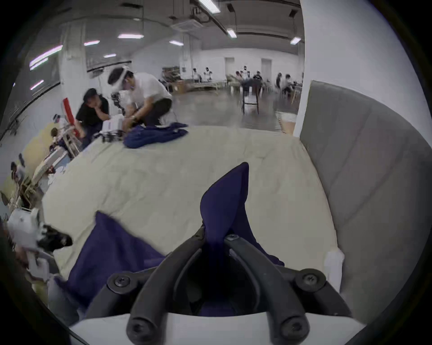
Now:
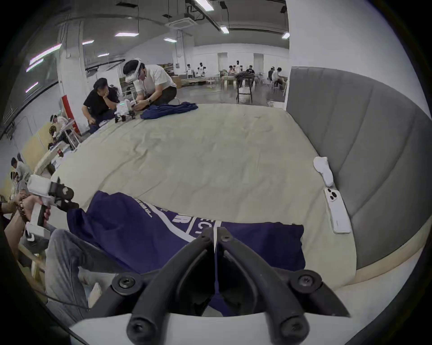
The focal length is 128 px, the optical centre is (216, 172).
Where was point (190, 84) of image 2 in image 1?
[196, 89]
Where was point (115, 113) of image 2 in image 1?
[101, 132]
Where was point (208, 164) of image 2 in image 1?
hidden
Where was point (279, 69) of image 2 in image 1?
[288, 75]
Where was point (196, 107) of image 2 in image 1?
[186, 132]
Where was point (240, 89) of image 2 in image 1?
[246, 98]
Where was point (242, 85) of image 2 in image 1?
[249, 93]
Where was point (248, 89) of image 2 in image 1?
[254, 98]
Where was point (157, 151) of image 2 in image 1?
[123, 217]
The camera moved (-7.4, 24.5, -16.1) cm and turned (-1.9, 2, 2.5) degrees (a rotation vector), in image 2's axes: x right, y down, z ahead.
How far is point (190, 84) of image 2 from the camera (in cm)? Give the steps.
Same point in image 1: (196, 89)
Lens distortion: too large to triangulate
Estimated depth ~ 626.8 cm
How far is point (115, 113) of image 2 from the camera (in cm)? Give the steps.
Same point in image 1: (101, 132)
Lens distortion: too large to triangulate
Estimated depth ~ 95.3 cm
